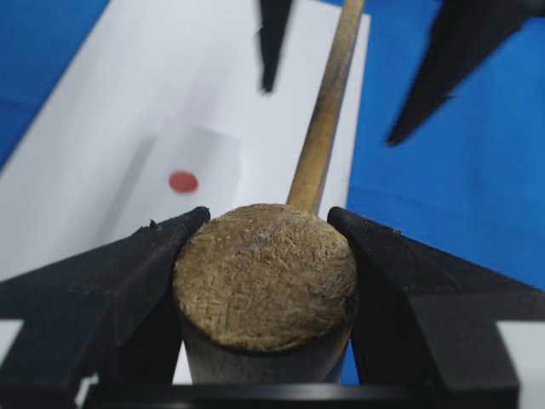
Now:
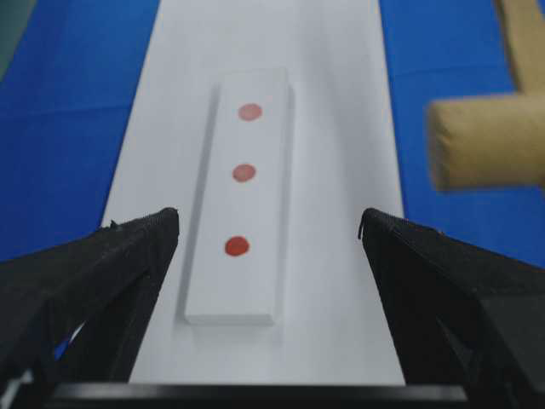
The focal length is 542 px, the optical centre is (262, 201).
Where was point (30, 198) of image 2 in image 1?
out of view
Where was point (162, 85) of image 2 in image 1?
[86, 97]
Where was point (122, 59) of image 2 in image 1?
[49, 42]
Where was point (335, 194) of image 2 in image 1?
hidden
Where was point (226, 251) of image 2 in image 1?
hidden
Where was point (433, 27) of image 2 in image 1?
[402, 151]
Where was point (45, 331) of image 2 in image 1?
on the gripper
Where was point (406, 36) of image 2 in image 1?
[373, 150]
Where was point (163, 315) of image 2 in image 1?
out of view
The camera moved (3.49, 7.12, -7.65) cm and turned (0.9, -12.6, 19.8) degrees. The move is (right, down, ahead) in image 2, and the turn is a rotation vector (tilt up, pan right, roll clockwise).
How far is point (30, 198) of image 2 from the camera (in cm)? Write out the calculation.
Match in image 1: out of view, so can't triangulate
Depth by eye ≈ 45.7 cm
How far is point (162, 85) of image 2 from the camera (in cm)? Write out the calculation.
Match in image 1: (86, 97)
Lens distortion: small
Corrected for the turn = (86, 97) rotated by (-0.9, 12.6, -19.8) degrees = (187, 153)
Shift in y = 153 − 85 = 68 px
Pixels from centre = 153 − 201 = -48 px
Depth = (focal length × move down − pixels from centre × move ahead) / shift = (542 × 7.12 − (-48) × (-7.65)) / 68 = (3859.04 − 367.2) / 68 = 3491.84 / 68 = 51.4 cm
